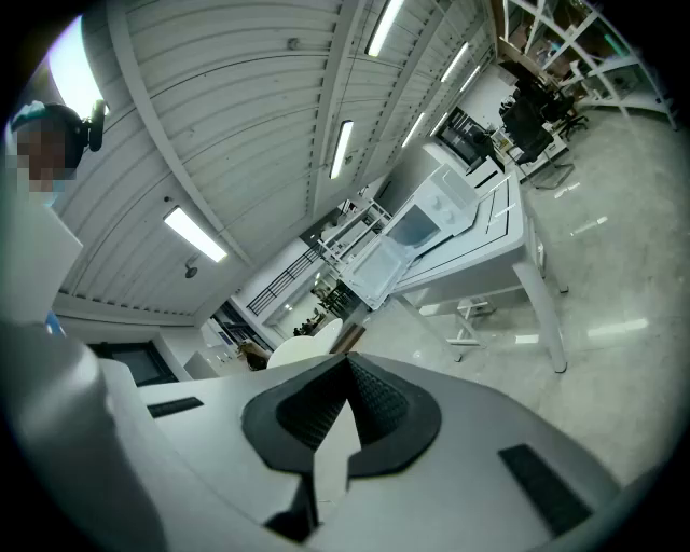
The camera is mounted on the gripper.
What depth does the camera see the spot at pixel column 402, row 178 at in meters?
4.13
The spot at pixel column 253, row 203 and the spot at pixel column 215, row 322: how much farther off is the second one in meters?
1.48
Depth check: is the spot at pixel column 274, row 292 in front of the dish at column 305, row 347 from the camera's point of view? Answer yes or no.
No
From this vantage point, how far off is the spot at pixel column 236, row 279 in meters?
3.27
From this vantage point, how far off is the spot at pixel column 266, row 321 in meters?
4.23
